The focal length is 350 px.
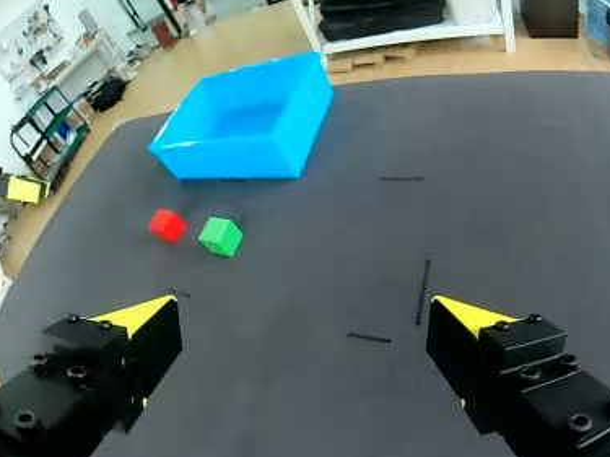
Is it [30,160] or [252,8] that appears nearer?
[30,160]

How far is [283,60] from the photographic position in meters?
0.433

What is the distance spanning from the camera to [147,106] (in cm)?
278.5

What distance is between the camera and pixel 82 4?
3367mm

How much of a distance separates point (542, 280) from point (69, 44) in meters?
5.342

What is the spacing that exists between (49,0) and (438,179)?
5.476m

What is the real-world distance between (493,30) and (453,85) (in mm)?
1484

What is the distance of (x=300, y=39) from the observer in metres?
2.318

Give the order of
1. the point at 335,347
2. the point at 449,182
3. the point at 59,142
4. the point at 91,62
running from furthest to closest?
the point at 91,62 → the point at 59,142 → the point at 449,182 → the point at 335,347

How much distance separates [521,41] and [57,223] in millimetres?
2139

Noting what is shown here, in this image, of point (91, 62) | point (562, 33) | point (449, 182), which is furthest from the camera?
point (91, 62)

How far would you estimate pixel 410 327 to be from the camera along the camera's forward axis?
0.843ft

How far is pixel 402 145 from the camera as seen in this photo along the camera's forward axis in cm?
36.5

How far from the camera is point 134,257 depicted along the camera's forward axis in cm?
44.2

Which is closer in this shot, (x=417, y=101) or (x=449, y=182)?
(x=449, y=182)

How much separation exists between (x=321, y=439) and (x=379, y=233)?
0.191 meters

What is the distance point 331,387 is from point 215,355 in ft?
0.396

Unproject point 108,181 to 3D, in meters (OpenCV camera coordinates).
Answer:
(-0.399, -0.084, 0.613)

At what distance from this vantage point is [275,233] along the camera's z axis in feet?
1.210

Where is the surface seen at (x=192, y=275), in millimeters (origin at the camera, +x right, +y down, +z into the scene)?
(-129, 57, 382)

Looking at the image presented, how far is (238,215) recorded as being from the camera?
40.7cm

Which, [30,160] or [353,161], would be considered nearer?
[353,161]

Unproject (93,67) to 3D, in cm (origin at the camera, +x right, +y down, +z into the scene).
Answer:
(-286.8, -204.2, 359.8)
